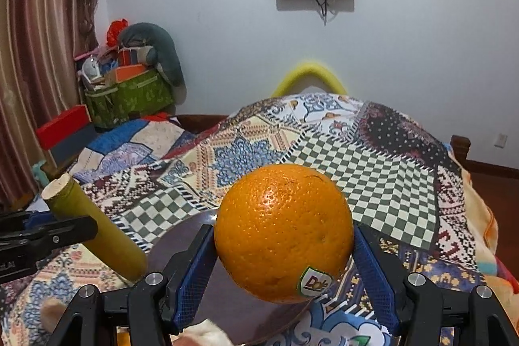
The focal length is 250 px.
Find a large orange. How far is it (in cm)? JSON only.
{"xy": [284, 221], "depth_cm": 9.1}
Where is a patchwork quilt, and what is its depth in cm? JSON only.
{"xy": [402, 184], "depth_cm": 35.4}
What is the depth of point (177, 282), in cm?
7.2
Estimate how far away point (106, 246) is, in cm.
15.4
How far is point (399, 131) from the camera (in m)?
0.476
